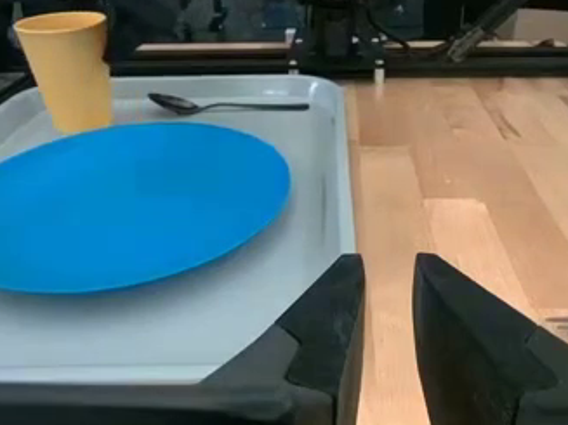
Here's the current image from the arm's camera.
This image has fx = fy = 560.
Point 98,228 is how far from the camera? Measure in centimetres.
42.4cm.
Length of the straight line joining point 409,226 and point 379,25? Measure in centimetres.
36.8cm.
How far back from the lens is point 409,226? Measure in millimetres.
411mm.
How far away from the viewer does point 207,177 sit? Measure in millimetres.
482mm.
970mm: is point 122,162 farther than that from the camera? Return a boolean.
False
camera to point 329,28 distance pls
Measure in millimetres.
679mm.
